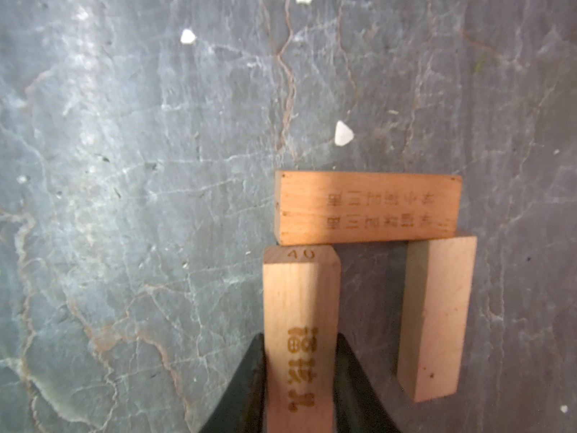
[request] Any idea how far the printed crosswise block at (x=366, y=206) is from the building block at (x=299, y=296)?
[reply] Best guess: 40 millimetres.
[request] how long is the plain block at (x=434, y=318) actually, not in the image
[reply] About 74 millimetres, I think.
[request] Where along the depth axis is the plain block at (x=434, y=318), counting from the camera?
[reply] Maybe 110 millimetres.
